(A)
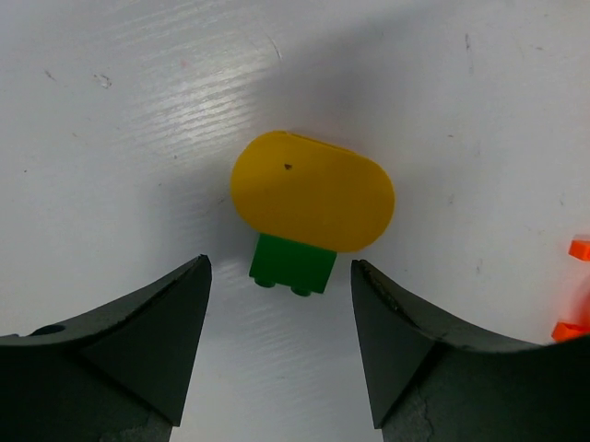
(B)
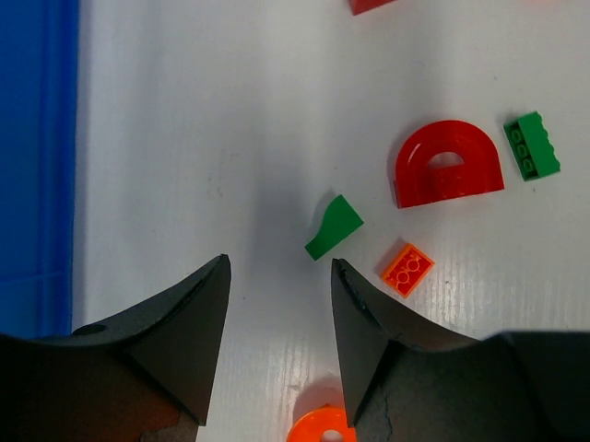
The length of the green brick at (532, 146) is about 31 millimeters.
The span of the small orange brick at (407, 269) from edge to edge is 18 millimeters.
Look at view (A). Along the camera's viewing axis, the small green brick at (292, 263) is 148 millimeters out.
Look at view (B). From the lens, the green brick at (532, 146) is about 173 millimeters away.
